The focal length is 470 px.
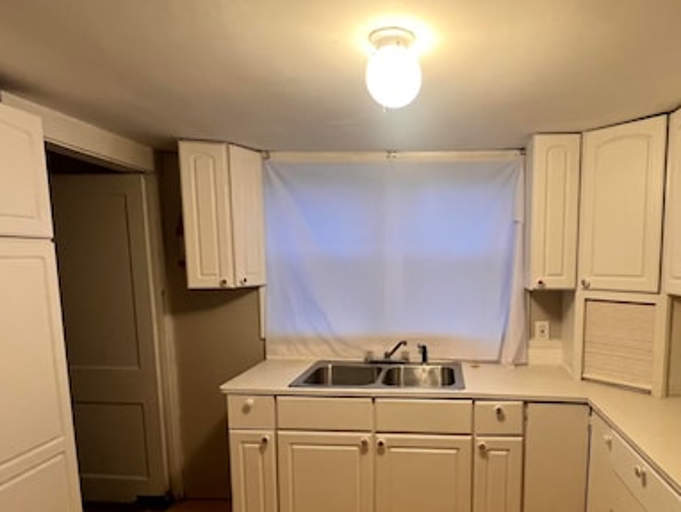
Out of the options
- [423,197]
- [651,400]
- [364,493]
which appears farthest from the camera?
[423,197]

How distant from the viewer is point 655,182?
6.41 ft

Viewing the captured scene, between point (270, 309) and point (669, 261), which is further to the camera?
point (270, 309)

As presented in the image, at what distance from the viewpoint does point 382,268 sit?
2796mm

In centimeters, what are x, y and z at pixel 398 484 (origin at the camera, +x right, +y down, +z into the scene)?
(28, 111, 216)

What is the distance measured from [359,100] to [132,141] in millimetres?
1466

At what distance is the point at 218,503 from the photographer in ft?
9.80

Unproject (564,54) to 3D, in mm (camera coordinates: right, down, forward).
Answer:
(710, -628, 1466)

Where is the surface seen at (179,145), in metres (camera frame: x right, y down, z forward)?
(-0.80, -0.55, 2.75)

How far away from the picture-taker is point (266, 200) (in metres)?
2.95

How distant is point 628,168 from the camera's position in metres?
2.05

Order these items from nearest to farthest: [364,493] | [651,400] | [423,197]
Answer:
[651,400] < [364,493] < [423,197]

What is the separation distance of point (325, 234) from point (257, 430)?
1.17 m

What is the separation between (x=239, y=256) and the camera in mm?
2783

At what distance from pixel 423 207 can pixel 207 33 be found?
154 centimetres

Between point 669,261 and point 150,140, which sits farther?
point 150,140

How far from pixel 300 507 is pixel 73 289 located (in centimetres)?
188

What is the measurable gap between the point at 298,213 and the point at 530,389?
165 cm

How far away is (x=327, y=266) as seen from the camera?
113 inches

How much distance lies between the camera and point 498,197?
2.64m

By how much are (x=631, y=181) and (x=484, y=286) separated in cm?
96

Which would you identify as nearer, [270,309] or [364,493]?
[364,493]

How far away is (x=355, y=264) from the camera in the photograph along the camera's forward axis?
2839 millimetres
